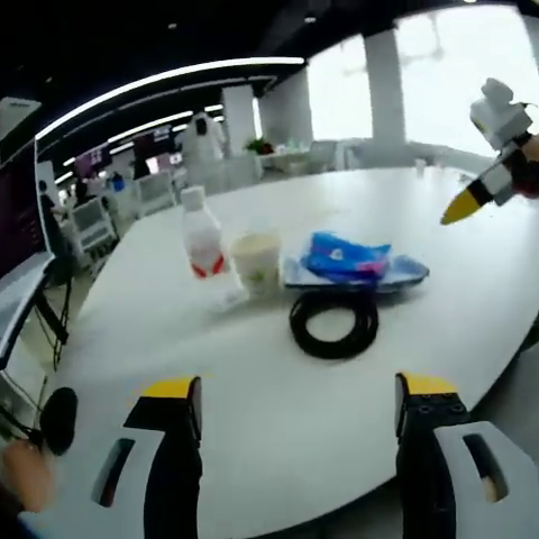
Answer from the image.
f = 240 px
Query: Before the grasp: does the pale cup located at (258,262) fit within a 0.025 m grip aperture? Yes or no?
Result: No.
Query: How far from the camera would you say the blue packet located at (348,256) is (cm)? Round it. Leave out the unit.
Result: 37
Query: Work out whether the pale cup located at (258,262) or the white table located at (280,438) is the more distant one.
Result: pale cup
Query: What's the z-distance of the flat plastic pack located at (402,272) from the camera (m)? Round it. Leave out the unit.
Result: 0.33
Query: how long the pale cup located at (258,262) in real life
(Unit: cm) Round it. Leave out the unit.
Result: 9
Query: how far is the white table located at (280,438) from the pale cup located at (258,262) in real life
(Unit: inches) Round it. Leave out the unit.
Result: 8
